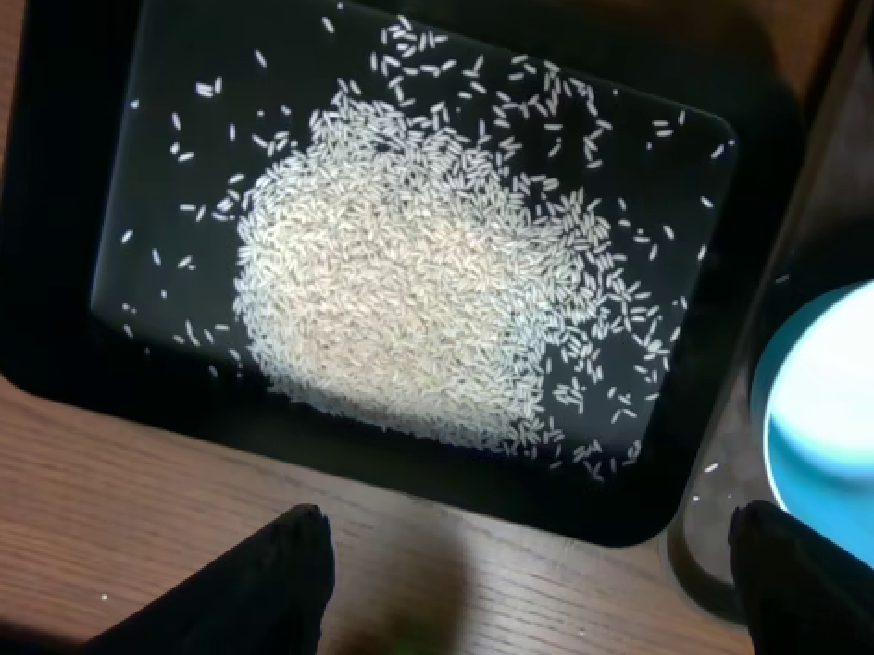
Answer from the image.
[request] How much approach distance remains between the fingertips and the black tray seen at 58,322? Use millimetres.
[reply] 149 millimetres.
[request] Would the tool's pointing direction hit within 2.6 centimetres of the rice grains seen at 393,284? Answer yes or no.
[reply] No.
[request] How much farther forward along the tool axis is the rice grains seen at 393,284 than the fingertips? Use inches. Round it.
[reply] 6 inches.
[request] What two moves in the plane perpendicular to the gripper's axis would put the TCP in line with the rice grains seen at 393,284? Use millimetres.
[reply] Left 56 millimetres and down 25 millimetres.
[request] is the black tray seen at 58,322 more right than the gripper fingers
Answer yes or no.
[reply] No.
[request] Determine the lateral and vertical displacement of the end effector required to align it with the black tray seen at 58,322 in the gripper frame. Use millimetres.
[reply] Left 193 millimetres and down 36 millimetres.
